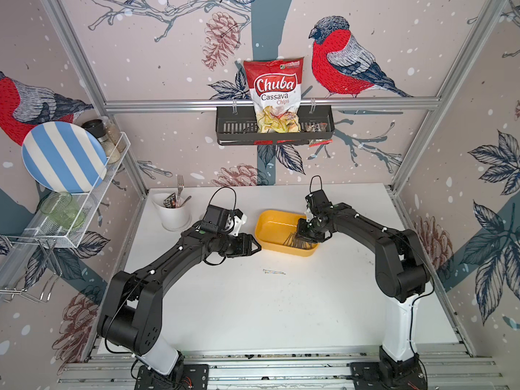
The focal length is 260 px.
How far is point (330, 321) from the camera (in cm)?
85.9
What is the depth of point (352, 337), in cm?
84.0
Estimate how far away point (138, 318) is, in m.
0.451
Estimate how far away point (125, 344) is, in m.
0.456
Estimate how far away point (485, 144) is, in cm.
78.0
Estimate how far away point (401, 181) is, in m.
1.232
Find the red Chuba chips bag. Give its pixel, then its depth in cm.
(277, 105), 85.2 cm
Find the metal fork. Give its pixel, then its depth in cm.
(179, 178), 107.3 cm
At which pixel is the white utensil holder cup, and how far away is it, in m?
(173, 218), 1.019 m
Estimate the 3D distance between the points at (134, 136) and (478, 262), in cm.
129.5
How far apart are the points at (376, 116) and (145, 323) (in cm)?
105.0
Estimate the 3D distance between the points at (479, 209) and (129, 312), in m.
0.992
